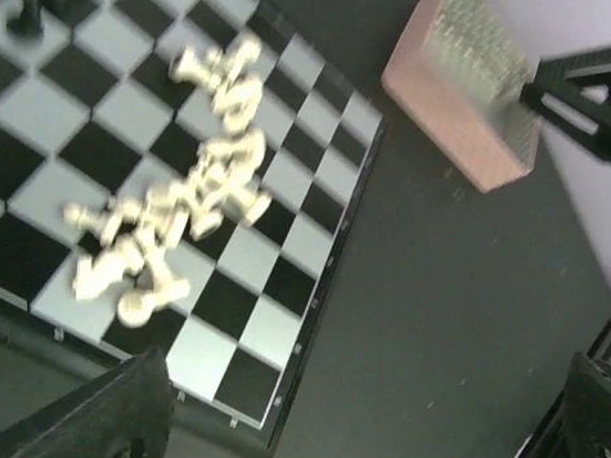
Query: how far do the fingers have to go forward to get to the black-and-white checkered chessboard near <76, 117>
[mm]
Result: approximately 171 millimeters
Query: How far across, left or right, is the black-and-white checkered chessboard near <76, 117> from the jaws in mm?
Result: 148 millimeters to the left
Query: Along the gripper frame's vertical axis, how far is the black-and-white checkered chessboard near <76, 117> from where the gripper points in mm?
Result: 5 millimeters up
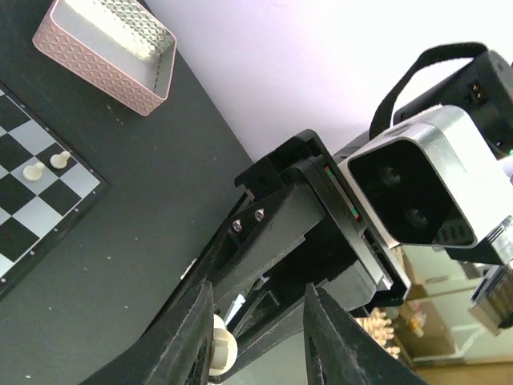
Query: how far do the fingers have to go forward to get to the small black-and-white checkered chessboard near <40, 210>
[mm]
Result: approximately 200 millimeters
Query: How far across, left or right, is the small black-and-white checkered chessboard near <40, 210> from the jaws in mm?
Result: 222 millimeters to the left
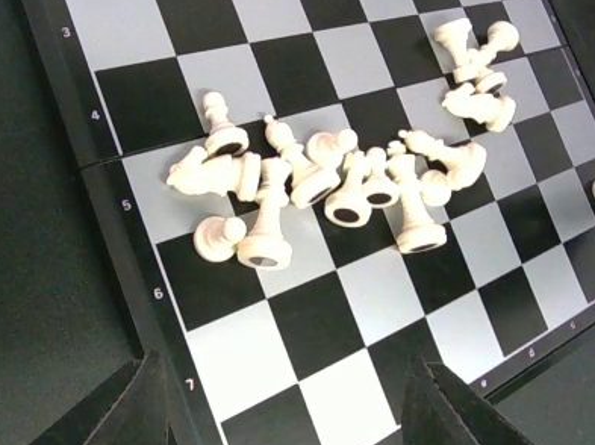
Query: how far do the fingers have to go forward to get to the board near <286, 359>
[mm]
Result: approximately 92 millimeters
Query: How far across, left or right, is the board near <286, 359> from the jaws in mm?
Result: 1 millimeter to the left
